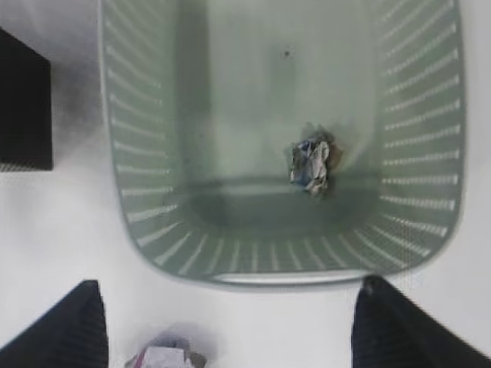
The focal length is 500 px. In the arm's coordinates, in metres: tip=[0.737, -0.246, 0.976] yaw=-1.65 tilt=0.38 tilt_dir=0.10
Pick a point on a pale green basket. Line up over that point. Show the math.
Pale green basket: pixel (226, 55)
Spot straight below the gripper: (243, 212)
Gap right in the picture: about -0.011 m
Gap up in the picture: about 0.096 m
Picture right, in the arm's axes = (cos(yaw), sin(yaw)) = (cos(-1.65), sin(-1.65)) = (-0.079, -0.997)
Picture up, in the arm's axes = (-sin(yaw), cos(yaw)) = (0.997, -0.079)
Move = gap right * picture right + gap up * picture up = -0.011 * (-0.079, -0.997) + 0.096 * (0.997, -0.079) = (0.097, 0.003) m
New position = tip + move = (0.737, -0.246) + (0.097, 0.003) = (0.834, -0.243) m
Distance to move = sqrt(0.097^2 + 0.003^2) = 0.097 m
Lined up before the move (within 0.02 m)? 0.097 >= 0.02, so no
